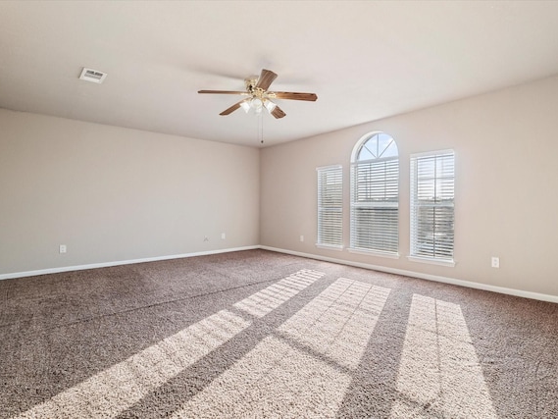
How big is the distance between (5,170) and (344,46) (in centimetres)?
505

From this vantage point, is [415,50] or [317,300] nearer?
[415,50]

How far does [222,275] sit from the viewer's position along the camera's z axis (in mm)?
4548

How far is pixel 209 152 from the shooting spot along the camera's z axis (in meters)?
6.49

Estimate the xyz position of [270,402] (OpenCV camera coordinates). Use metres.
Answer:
(-0.05, 1.08, 1.62)

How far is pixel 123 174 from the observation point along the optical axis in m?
5.42

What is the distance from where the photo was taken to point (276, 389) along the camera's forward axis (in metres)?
1.74

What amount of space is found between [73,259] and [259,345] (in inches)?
167

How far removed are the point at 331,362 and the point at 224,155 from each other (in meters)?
5.47

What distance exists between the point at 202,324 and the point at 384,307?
6.15 ft

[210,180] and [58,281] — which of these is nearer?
[58,281]

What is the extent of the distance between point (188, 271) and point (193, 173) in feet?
7.64

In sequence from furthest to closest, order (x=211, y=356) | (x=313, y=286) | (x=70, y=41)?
(x=313, y=286) → (x=70, y=41) → (x=211, y=356)

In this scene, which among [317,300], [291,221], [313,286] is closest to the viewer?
[317,300]

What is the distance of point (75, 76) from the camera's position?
3284mm

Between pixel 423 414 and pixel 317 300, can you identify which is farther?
pixel 317 300

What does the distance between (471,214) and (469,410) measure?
288 centimetres

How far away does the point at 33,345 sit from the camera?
2.32 meters

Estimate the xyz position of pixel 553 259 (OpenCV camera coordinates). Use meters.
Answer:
(3.06, 0.56, 3.11)

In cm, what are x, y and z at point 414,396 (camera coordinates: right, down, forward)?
(78, 108, 165)

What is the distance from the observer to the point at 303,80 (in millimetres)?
3312

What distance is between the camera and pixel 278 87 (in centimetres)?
350

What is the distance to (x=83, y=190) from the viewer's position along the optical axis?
16.6 feet
